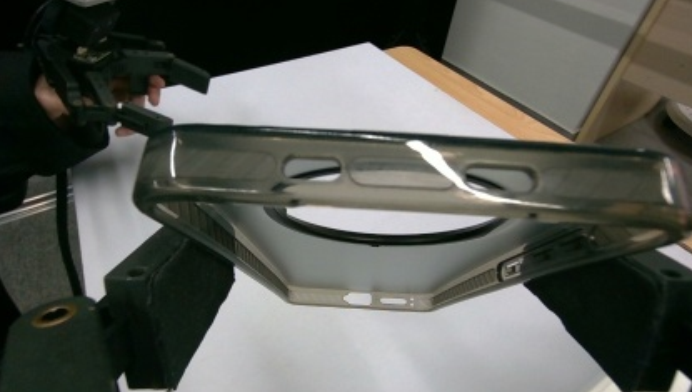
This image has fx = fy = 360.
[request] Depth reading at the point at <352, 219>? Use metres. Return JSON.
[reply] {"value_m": 0.369}
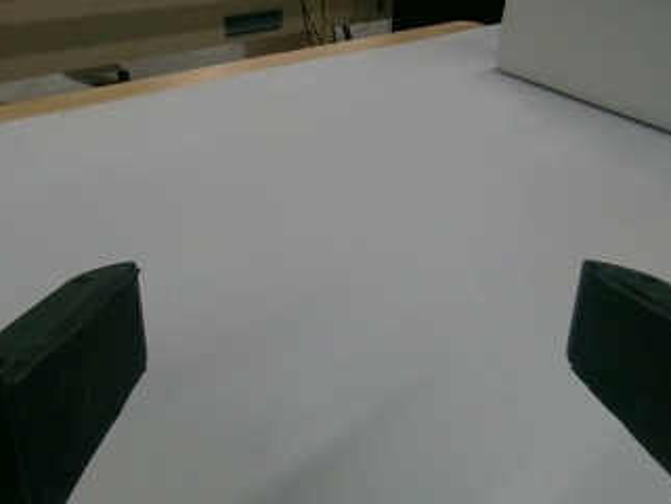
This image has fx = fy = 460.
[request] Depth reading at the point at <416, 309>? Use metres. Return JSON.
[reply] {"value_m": 0.207}
